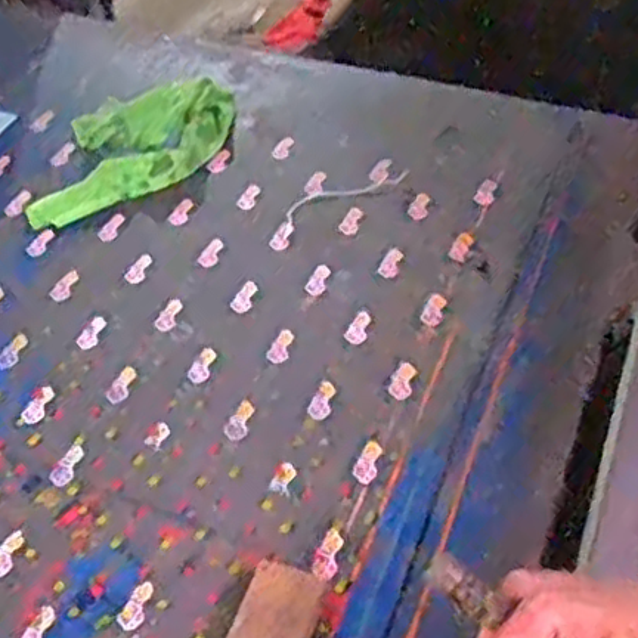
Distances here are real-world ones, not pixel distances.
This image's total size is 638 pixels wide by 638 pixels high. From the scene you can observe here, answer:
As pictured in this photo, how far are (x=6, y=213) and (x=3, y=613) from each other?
392mm

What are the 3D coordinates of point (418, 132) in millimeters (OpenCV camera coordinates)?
(96, -180, 843)

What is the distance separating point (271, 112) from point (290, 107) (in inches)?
0.80

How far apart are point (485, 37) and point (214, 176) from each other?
4.369 feet

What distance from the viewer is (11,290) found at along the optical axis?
741mm

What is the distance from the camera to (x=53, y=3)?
42.65 inches

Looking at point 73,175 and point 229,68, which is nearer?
point 73,175

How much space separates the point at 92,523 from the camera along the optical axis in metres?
0.588

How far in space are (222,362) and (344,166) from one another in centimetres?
25.4

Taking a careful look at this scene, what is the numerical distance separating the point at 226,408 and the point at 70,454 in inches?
4.61

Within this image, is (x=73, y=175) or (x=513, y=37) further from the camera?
(x=513, y=37)

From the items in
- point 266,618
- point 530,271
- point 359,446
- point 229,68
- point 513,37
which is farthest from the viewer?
point 513,37

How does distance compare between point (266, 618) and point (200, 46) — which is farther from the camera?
point (200, 46)

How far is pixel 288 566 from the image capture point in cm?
54.0

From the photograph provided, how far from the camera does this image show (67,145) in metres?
0.864

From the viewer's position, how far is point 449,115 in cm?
84.4

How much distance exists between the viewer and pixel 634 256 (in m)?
0.736

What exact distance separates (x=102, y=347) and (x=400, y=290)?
0.809 feet

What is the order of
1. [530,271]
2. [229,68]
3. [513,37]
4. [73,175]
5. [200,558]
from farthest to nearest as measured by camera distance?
[513,37]
[229,68]
[73,175]
[530,271]
[200,558]

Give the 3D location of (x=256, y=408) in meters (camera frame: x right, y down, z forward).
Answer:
(-0.047, 0.067, 0.645)

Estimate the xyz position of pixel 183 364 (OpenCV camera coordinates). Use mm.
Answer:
(-106, 35, 681)

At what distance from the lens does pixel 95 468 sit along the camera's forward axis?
2.028 ft

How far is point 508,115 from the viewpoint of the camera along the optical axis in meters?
0.849
